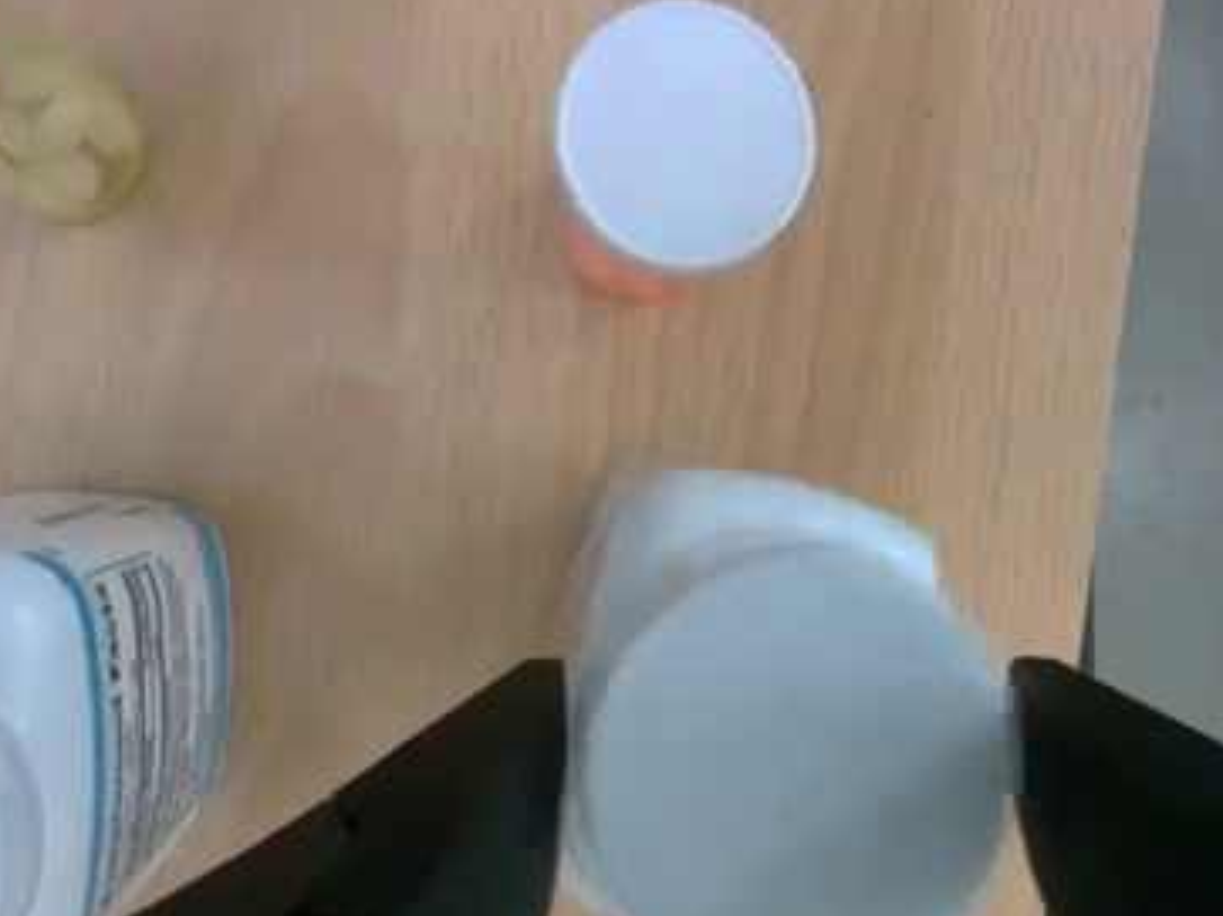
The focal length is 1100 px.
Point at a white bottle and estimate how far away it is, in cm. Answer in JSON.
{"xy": [795, 758], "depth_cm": 9.4}
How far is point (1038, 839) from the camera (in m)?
0.099
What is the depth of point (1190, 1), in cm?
123.7
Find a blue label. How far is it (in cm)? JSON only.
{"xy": [157, 701], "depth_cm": 13.1}
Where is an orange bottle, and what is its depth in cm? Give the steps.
Location: (684, 150)
Opposite edges: (555, 150), (815, 150)
Apparent span = 815 - 555 = 260 px
Actual span ≈ 2.6 cm
Distance = focal length * actual span / apparent span = 1100 * 2.6 / 260 = 11.0 cm
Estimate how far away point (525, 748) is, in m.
0.085
